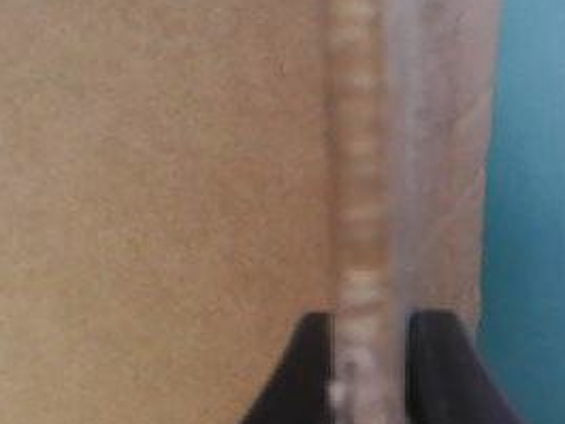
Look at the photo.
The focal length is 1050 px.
| estimated depth of the spot at pixel (x=502, y=133) | 11.6 inches |
| the spot at pixel (x=538, y=71) camera range | 11.5 inches |
| the spot at pixel (x=329, y=365) or the spot at pixel (x=536, y=367) in front | The spot at pixel (x=329, y=365) |
| measured distance the spot at pixel (x=540, y=73) to the spot at pixel (x=502, y=133) | 0.8 inches |
| the spot at pixel (x=517, y=124) / the spot at pixel (x=329, y=365) distance | 8.0 inches |
| the spot at pixel (x=553, y=224) → the spot at pixel (x=538, y=71) length | 1.7 inches |
